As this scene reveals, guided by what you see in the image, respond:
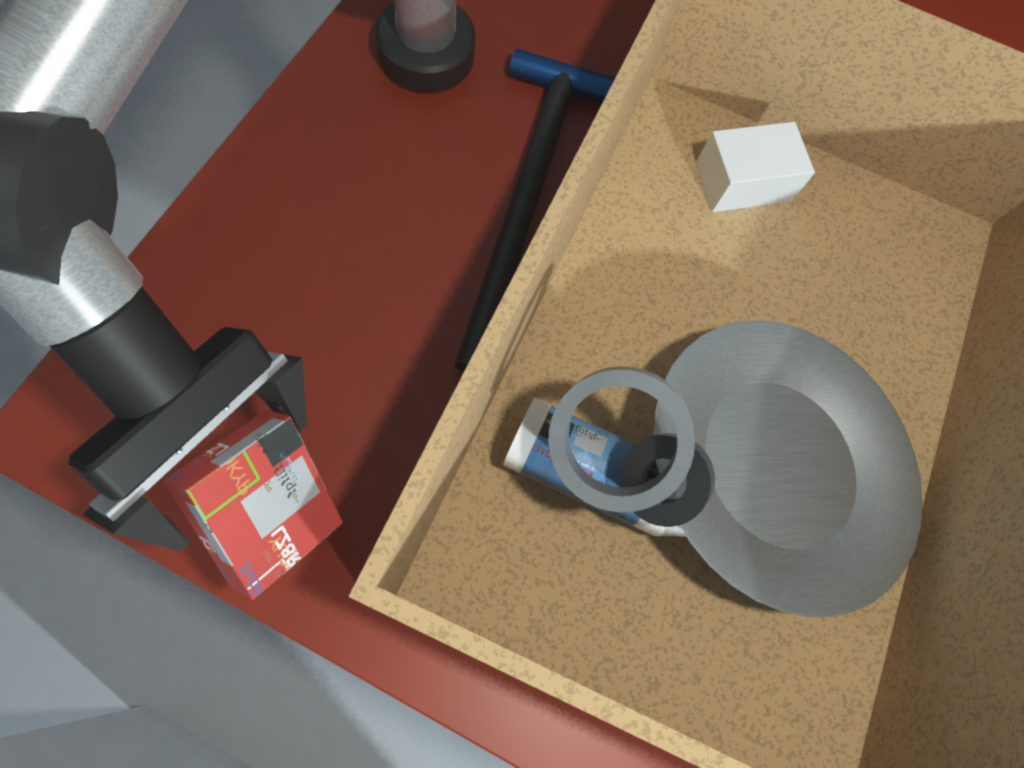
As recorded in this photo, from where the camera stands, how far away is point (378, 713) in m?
1.360

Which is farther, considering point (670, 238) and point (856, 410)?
point (670, 238)

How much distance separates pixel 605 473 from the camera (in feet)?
1.840

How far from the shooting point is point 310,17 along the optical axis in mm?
1871

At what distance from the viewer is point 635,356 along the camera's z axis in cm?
66.0

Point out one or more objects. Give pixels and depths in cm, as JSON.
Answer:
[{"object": "plate", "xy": [796, 469], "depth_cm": 59.9}]

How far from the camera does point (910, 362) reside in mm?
684

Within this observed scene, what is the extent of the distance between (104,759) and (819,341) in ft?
3.419

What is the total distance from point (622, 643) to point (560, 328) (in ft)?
0.888

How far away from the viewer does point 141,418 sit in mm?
379

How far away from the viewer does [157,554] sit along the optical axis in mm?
569

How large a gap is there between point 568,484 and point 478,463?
12.4 cm

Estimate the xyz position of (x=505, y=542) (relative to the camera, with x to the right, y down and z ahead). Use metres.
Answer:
(-0.005, 0.128, 0.594)

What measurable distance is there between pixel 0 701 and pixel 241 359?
4.298 ft

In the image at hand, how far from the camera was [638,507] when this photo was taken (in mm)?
501

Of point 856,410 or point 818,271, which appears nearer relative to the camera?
point 856,410

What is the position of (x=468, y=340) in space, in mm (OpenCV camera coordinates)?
(-37, -37, 627)

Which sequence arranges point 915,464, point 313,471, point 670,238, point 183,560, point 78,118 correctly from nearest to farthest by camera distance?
1. point 78,118
2. point 313,471
3. point 183,560
4. point 915,464
5. point 670,238
